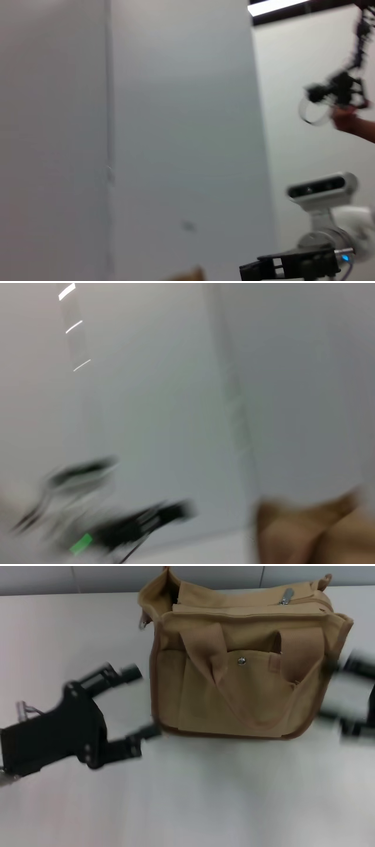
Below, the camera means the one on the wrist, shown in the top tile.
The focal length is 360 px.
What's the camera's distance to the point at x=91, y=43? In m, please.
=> 0.971 metres
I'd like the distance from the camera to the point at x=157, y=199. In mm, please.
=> 907 millimetres
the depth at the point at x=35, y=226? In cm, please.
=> 70.3 centimetres
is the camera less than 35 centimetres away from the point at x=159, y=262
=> no
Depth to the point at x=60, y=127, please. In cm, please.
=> 80.7 centimetres
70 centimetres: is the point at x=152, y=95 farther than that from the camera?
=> yes
